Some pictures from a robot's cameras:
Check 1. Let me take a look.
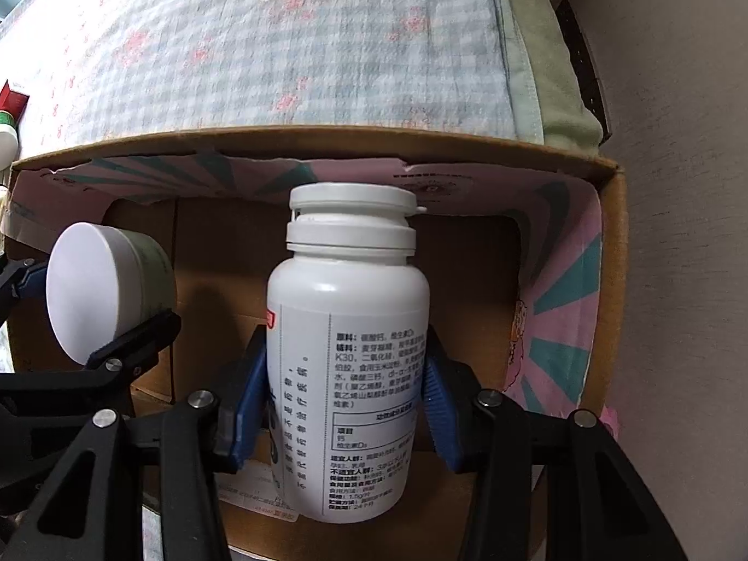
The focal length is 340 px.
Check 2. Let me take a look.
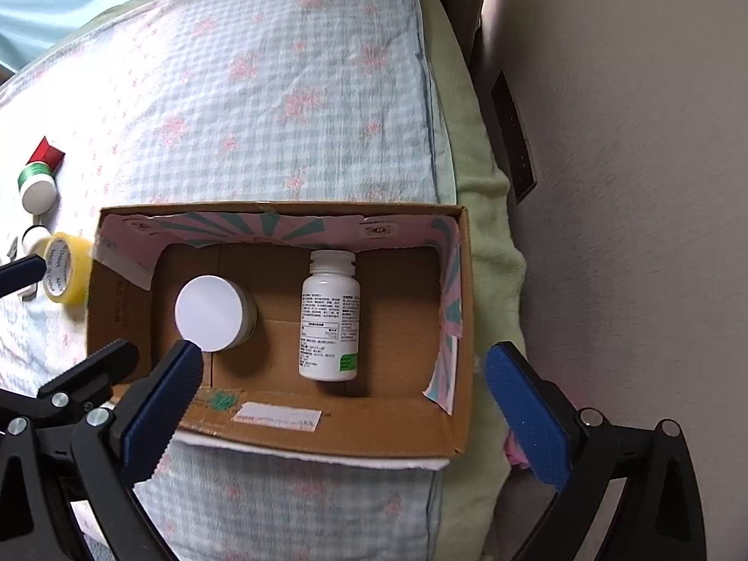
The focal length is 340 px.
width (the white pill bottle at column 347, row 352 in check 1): 5 cm
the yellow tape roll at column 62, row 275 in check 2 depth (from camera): 36 cm
